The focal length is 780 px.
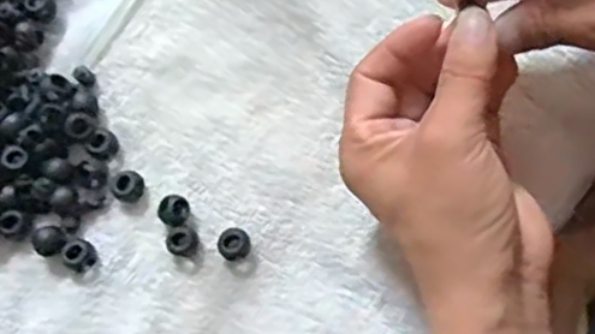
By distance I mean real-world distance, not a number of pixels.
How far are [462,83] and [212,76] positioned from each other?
0.522ft

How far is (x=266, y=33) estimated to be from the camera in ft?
1.407

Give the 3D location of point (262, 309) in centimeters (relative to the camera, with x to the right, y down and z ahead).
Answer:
(-1.6, 6.9, 38.4)

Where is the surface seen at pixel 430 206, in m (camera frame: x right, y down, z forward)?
(0.054, 0.016, 0.308)

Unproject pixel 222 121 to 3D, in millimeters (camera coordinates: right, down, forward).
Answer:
(-38, -24, 416)

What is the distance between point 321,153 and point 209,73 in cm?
7.7

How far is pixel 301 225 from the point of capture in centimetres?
39.0

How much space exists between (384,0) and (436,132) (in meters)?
0.141

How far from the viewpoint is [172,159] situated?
413 millimetres

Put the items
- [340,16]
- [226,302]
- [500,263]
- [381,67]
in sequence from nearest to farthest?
[500,263] → [381,67] → [226,302] → [340,16]

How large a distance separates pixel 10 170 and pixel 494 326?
0.249 m

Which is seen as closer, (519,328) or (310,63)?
(519,328)

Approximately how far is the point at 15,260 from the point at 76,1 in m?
0.144

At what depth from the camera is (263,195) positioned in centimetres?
39.9

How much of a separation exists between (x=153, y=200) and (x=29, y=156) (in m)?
0.063

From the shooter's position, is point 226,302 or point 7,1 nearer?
point 226,302

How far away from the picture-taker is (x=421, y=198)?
0.310 meters

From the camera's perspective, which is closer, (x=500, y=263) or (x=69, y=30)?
(x=500, y=263)

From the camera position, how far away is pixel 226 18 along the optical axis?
0.435 m

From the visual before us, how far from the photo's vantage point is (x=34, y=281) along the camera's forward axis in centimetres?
40.2

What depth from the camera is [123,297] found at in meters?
0.393

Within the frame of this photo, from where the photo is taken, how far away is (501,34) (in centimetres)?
32.8

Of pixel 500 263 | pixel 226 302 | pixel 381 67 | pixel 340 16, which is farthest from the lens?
pixel 340 16
